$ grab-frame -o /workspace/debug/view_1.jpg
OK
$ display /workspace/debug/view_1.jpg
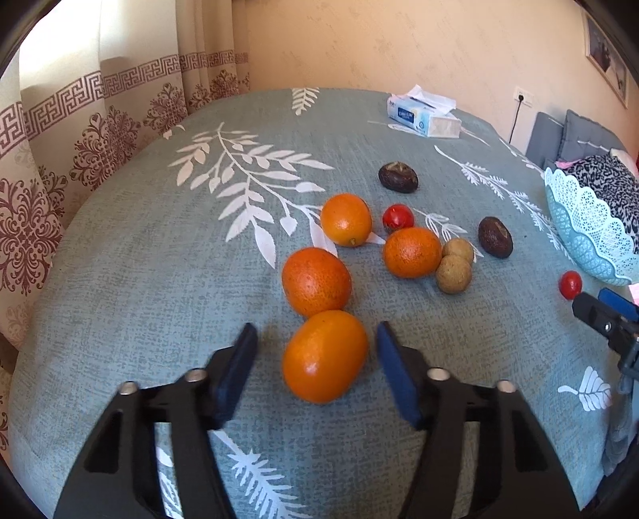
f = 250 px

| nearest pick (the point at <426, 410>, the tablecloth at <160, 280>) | The point at <426, 410> |
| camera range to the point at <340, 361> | 94 millimeters |
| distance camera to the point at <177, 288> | 148 millimeters |
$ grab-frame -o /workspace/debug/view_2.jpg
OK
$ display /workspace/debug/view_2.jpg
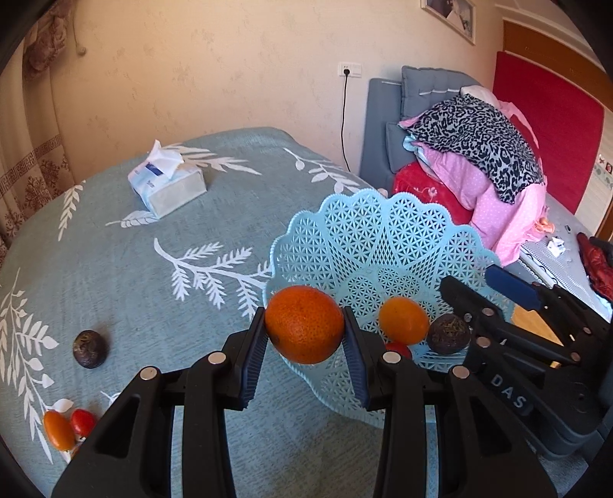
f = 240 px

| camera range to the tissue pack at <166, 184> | 271 millimeters |
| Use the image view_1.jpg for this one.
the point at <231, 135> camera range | 327 millimeters |
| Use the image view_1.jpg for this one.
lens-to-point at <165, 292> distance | 145 millimeters |
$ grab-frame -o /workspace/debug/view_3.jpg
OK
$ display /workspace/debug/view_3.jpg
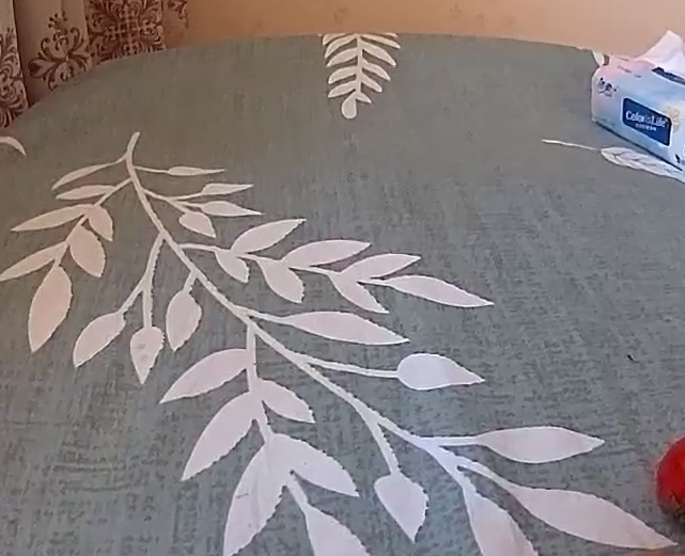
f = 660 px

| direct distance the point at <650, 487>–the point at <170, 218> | 241 millimeters |
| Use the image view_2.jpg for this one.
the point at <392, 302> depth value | 174 millimeters |
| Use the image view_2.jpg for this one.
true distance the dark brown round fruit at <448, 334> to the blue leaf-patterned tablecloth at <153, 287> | 283 millimeters |
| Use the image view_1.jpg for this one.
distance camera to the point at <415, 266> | 141 millimeters |
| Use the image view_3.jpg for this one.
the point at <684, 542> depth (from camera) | 157 millimeters |
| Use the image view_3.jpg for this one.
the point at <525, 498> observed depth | 172 millimeters |
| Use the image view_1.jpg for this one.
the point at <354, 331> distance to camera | 104 millimeters |
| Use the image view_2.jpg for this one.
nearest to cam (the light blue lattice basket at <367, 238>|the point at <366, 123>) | The light blue lattice basket at <367, 238> |
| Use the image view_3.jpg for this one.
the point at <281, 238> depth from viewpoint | 297 millimeters |
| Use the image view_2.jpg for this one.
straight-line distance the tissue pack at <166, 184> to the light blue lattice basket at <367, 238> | 266 millimeters |
